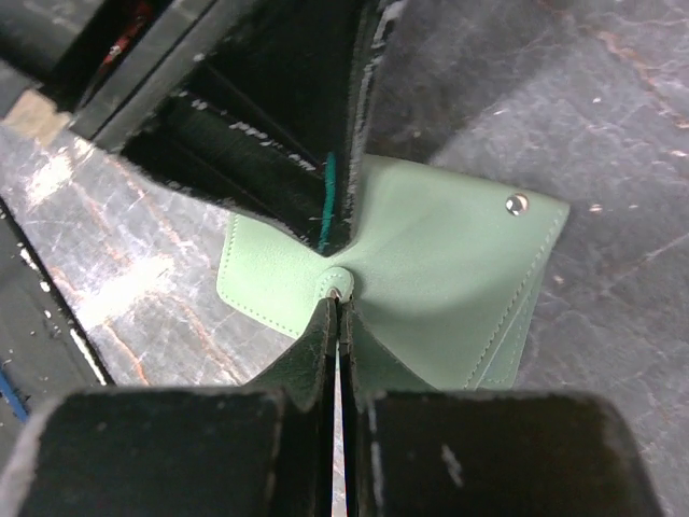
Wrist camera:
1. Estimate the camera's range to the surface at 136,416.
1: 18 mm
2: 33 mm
2
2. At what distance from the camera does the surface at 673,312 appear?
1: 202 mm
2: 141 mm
2
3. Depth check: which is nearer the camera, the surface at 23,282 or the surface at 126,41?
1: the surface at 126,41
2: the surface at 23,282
1
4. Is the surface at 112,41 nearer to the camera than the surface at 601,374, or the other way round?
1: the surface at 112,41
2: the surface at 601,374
1
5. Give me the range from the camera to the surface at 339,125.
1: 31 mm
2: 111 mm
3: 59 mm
2
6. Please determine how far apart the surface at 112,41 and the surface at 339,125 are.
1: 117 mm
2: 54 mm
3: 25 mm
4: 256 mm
2
